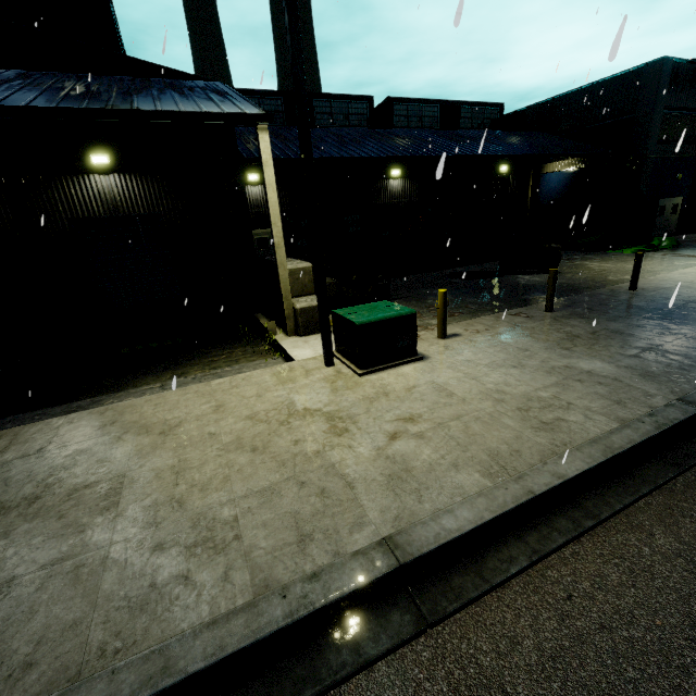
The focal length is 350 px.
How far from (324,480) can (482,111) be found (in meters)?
33.1

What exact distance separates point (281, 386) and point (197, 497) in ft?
9.37

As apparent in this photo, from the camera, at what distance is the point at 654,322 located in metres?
8.37

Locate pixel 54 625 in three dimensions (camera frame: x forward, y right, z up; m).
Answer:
(2.86, -2.41, -2.29)

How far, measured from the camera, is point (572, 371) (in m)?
6.34

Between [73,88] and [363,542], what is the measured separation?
12308 millimetres

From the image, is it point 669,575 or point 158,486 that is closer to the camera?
point 669,575

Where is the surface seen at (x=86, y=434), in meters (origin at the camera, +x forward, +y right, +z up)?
(5.66, -4.25, -1.41)

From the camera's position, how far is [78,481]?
4566 millimetres

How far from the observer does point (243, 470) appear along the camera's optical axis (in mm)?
4504

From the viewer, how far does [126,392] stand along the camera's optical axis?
865 centimetres

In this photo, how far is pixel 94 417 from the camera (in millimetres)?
6191

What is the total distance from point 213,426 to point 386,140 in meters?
18.7

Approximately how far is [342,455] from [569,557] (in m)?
2.62

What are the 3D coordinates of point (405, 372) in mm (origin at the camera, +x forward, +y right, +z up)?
(6875, 1128, -483)

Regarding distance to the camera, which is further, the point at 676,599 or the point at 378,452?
the point at 378,452

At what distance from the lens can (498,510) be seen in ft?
11.7

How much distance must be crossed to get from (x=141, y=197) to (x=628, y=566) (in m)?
15.9

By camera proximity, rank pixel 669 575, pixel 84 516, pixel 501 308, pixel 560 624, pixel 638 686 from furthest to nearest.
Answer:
pixel 501 308 > pixel 84 516 > pixel 669 575 > pixel 560 624 > pixel 638 686

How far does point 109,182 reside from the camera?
12.3 m

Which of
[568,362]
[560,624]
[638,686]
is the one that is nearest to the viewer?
[638,686]

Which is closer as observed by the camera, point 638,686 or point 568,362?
point 638,686

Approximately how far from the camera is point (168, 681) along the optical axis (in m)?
2.43
